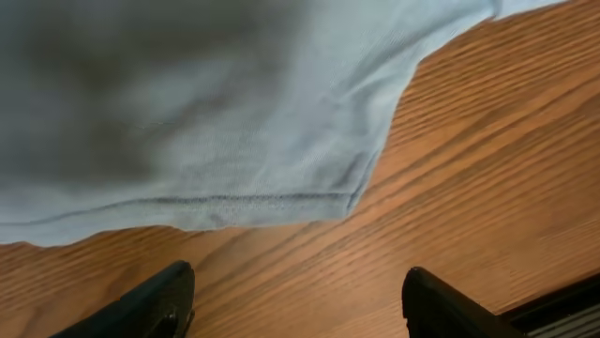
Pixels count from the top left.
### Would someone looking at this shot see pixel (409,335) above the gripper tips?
no

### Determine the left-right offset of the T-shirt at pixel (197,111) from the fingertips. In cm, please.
3.6 cm left

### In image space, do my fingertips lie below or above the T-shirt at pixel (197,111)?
below

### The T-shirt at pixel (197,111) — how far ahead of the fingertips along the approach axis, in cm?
around 3.4 cm

